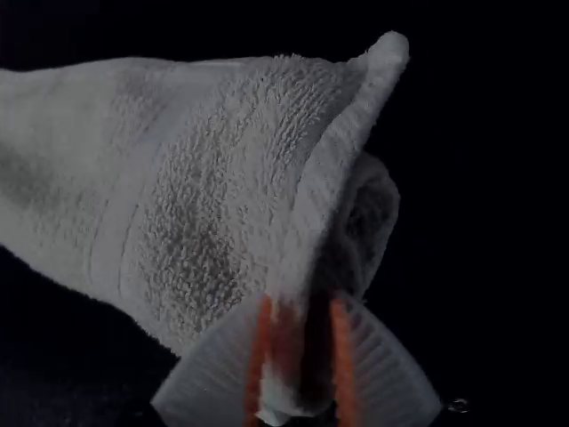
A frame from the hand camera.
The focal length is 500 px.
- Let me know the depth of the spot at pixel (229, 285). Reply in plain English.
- The spot at pixel (229, 285) sits 13.1cm from the camera.
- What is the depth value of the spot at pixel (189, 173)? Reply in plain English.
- The spot at pixel (189, 173) appears at a camera distance of 13.9cm.
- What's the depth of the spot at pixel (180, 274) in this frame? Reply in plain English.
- From the lens, the spot at pixel (180, 274) is about 13.6cm away.
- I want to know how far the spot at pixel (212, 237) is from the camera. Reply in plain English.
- In camera coordinates, the spot at pixel (212, 237) has a depth of 13.4cm.
